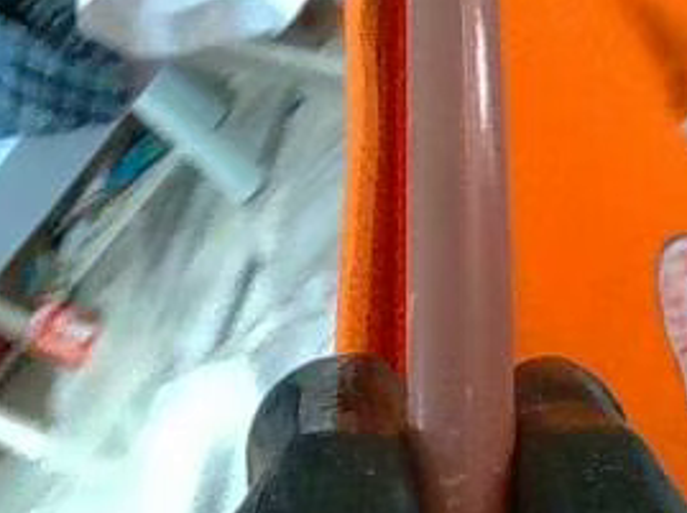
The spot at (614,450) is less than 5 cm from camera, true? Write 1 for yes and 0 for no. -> 0
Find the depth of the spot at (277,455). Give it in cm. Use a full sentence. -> The estimated depth of the spot at (277,455) from the camera is 7 cm.
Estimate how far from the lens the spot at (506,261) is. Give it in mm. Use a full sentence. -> In this image, the depth of the spot at (506,261) is roughly 85 mm.
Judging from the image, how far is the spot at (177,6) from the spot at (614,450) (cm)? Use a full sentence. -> The 3D distance between the spot at (177,6) and the spot at (614,450) comes to 52 cm.
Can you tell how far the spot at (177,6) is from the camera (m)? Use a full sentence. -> From the lens, the spot at (177,6) is about 0.56 m away.
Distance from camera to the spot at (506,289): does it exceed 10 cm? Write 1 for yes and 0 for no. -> 0
